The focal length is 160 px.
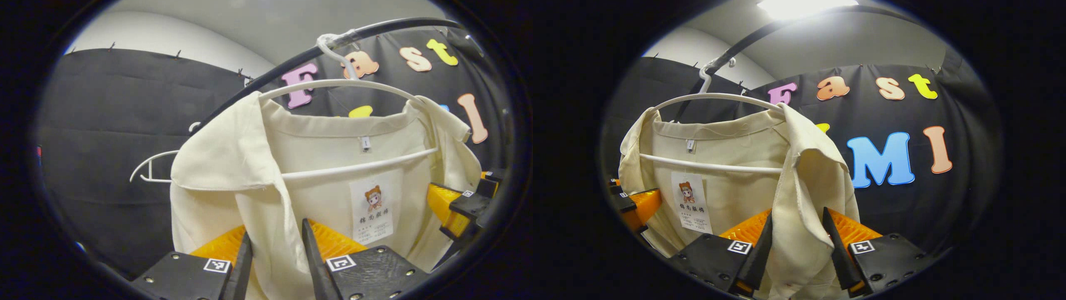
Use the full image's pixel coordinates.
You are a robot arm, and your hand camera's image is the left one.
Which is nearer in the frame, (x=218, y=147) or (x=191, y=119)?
(x=218, y=147)

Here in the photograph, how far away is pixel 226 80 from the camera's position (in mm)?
1295

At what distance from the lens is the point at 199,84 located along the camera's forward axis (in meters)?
1.064

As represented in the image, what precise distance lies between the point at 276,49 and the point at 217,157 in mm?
3371

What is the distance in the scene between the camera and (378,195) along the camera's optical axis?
0.429 ft

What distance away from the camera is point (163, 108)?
810 millimetres

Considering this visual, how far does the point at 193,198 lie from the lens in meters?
0.123

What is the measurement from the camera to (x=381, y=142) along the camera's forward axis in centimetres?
13.8

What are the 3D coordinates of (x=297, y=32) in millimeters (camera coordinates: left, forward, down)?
(-529, 2053, -2327)

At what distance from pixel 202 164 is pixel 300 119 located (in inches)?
3.86

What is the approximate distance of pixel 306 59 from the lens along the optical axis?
0.196 metres

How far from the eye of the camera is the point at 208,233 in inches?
4.72

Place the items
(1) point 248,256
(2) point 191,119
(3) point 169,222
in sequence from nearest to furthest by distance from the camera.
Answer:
(1) point 248,256 < (3) point 169,222 < (2) point 191,119

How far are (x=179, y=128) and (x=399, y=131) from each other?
99.7 cm

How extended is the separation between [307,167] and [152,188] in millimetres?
828

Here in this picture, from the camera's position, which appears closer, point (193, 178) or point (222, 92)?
point (193, 178)

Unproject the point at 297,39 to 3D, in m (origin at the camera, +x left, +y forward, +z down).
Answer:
(-0.547, 2.235, -2.297)
